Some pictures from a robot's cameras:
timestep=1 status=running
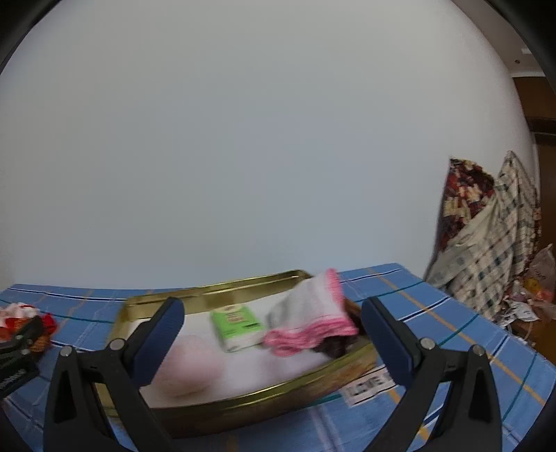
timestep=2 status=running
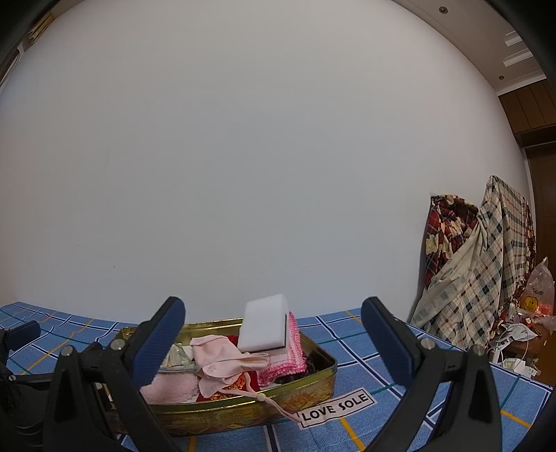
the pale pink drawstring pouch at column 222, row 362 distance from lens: 18.6 cm
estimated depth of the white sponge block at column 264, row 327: 25.6 cm
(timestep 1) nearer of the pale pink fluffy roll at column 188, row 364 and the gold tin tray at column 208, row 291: the pale pink fluffy roll
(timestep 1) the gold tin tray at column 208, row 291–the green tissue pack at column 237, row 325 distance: 9.1 cm
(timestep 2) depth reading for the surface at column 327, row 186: 45.1 cm
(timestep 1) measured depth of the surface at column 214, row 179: 35.2 cm
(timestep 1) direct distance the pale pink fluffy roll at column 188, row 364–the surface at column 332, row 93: 47.9 cm
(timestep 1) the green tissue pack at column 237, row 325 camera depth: 23.2 cm
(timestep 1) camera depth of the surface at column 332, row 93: 33.9 cm
